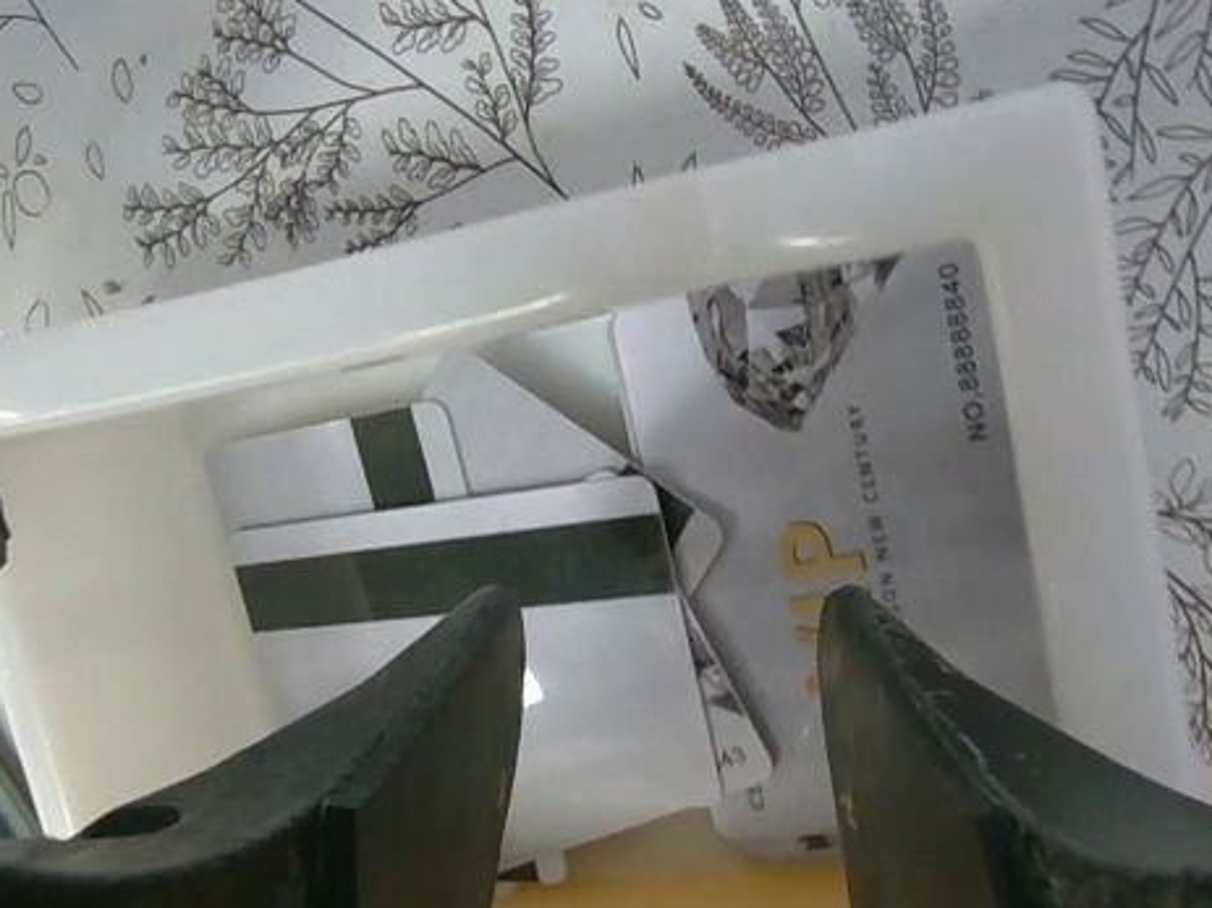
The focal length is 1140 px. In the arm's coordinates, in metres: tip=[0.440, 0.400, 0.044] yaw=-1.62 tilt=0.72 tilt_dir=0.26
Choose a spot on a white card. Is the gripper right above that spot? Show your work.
White card: at (352, 582)
Where the gripper would land: (716, 552)
Offset right in the image ≈ -0.066 m
Offset up in the image ≈ -0.011 m
Image right, in the arm's axes = (cos(yaw), sin(yaw)) = (cos(-1.62), sin(-1.62)) = (-0.049, -0.999)
Image up, in the arm's axes = (-sin(yaw), cos(yaw)) = (0.999, -0.049)
Move = offset right × image right + offset up × image up = -0.066 × (-0.049, -0.999) + (-0.011) × (0.999, -0.049) = (-0.008, 0.066) m
Target = tip + move = (0.440, 0.400) + (-0.008, 0.066) = (0.432, 0.466) m
Distance to move = √((-0.008)² + 0.066²) = 0.066 m
Lined up (within 0.02 m)? 0.066 ≥ 0.02, so no
